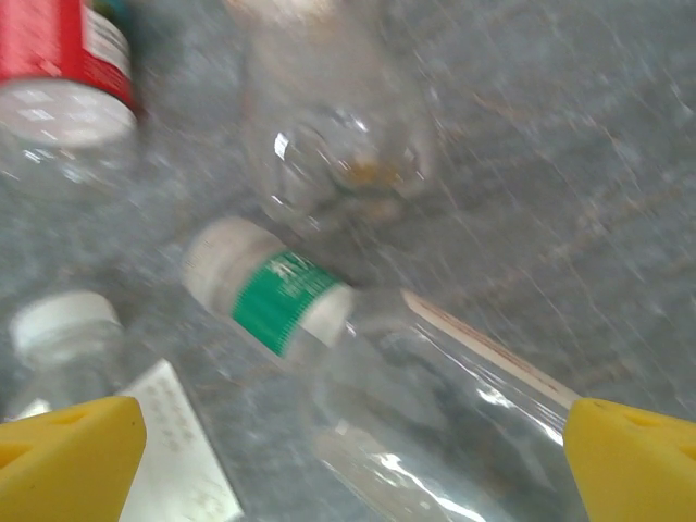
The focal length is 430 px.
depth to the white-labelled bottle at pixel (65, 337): 7.5 in
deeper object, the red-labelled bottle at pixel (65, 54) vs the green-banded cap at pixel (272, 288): the red-labelled bottle
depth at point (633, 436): 2.8 in
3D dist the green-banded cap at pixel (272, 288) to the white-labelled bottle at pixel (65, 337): 4.3 in
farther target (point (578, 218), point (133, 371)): point (133, 371)
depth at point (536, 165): 7.0 in
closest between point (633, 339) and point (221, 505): point (633, 339)
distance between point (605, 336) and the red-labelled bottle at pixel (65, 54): 10.4 in
